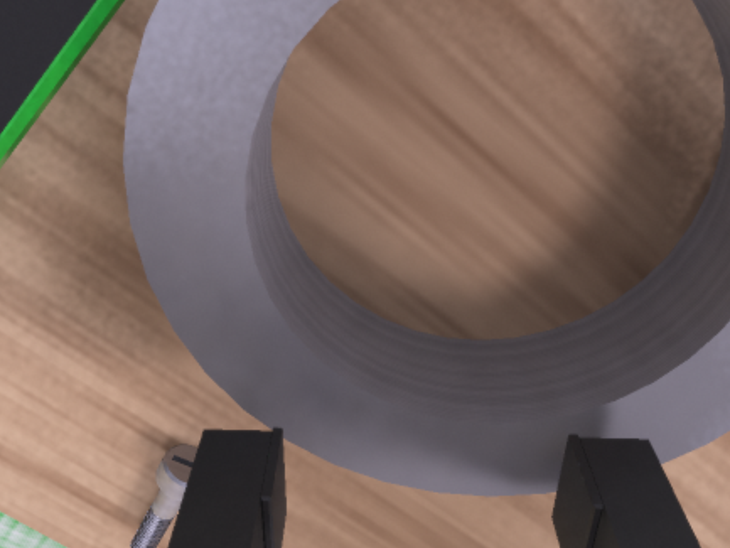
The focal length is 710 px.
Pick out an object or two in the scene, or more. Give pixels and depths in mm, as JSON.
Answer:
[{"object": "bolt", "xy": [166, 501], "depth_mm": 155}]

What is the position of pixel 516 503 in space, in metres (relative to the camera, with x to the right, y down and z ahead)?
(0.034, 0.052, 0.163)

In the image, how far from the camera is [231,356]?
4.51 inches

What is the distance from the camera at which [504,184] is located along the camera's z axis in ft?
0.41

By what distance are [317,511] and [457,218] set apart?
3.20 inches

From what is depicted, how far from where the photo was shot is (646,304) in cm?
12.7

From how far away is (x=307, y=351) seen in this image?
0.11 m

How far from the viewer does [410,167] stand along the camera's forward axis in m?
0.12

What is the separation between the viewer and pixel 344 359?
12.0 centimetres

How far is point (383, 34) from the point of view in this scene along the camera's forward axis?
0.11 metres

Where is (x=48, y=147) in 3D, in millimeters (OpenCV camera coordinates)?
(-55, -22, 123)

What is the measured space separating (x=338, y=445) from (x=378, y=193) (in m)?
0.04

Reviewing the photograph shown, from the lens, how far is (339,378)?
116mm

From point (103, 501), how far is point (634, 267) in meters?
0.13
